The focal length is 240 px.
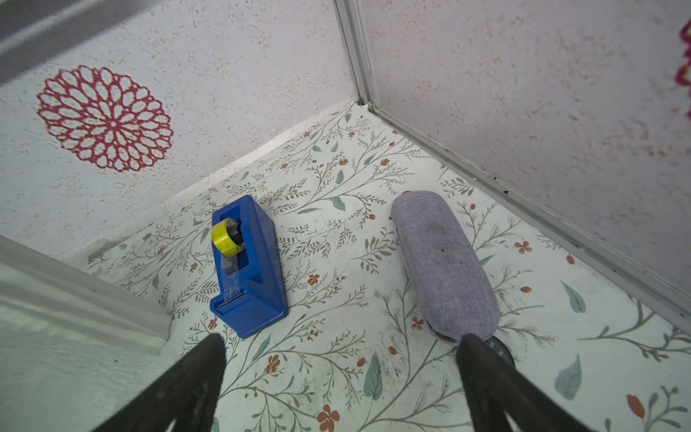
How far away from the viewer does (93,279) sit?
25.9 cm

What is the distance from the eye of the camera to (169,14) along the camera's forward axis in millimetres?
380

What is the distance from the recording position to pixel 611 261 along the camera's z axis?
0.836 ft

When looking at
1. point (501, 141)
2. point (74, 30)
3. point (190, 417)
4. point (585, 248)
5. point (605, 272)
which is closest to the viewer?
point (190, 417)

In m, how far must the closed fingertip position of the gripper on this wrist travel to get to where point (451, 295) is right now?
0.13

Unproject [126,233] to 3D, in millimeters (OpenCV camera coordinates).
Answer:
(-452, 41, 504)

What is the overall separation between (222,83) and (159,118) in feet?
0.43

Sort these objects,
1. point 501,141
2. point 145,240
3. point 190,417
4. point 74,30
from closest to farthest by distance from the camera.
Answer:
point 190,417 → point 501,141 → point 74,30 → point 145,240

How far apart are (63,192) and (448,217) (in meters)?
0.66

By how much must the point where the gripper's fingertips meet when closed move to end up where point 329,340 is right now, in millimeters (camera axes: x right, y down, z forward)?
(-14, 72, 151)

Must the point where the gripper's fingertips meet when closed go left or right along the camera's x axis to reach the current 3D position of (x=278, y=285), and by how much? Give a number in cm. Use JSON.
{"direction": "left", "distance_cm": 7.6}

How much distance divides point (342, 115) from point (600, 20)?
0.39 metres

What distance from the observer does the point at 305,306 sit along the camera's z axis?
27.7cm

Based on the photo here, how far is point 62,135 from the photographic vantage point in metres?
0.40

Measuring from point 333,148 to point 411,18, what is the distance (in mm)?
216

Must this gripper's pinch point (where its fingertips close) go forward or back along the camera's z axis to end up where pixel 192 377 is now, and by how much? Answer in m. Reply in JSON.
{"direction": "back", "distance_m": 0.019}

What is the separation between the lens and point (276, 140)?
0.55 metres

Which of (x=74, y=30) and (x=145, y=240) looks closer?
(x=74, y=30)

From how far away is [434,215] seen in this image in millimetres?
252

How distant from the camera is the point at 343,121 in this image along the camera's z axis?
1.639 feet

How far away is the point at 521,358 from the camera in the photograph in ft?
0.62

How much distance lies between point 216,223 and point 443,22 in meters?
0.38

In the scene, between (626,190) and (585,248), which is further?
(585,248)

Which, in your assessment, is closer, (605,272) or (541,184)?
(605,272)

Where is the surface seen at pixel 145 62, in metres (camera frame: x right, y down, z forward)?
(-0.326, -0.231, 0.398)

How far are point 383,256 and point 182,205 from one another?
1.471 feet

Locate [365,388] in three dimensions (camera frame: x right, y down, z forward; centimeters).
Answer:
(2.0, 14.4, 21.1)
